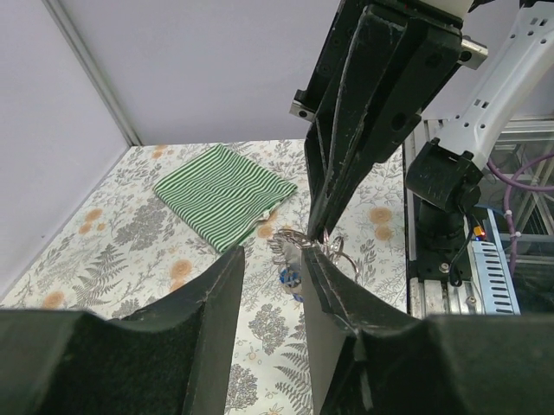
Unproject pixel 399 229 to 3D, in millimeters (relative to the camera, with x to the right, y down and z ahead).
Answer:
(197, 29, 550)

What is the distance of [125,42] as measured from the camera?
2.497 feet

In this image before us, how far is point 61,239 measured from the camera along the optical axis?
704mm

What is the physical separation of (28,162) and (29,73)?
0.186 m

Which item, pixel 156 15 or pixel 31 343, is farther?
pixel 156 15

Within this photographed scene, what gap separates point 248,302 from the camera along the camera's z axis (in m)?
0.509

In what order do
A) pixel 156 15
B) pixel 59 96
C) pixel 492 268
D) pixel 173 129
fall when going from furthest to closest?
pixel 173 129, pixel 59 96, pixel 156 15, pixel 492 268

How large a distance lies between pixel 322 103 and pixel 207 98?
0.680 m

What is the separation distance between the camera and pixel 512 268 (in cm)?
47.6

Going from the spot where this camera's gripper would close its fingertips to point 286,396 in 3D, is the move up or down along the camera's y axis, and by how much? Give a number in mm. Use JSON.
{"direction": "down", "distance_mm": 206}

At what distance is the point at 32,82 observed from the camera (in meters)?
0.690

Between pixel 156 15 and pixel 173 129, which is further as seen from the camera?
pixel 173 129

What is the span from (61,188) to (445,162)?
782mm

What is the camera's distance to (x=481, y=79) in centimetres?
42.3

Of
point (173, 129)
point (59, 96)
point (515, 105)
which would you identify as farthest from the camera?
point (173, 129)

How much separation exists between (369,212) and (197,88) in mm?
511

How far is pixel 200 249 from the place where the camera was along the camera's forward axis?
1.987ft

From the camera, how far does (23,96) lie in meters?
0.674

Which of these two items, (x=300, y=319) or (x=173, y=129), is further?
(x=173, y=129)

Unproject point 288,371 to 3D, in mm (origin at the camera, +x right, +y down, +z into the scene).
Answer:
(12, 203, 427)

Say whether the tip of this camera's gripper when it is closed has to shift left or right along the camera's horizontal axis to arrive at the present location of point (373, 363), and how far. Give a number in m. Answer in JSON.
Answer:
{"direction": "right", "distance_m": 0.018}

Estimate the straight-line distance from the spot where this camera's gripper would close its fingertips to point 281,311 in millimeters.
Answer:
361

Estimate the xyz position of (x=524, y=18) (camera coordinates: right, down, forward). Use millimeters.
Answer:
(290, -229, 394)

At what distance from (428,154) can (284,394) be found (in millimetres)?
356

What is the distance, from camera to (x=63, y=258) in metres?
0.663

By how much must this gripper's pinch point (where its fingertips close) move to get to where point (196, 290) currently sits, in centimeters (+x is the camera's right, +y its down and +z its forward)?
(-1.9, 0.3, -5.7)

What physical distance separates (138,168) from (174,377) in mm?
864
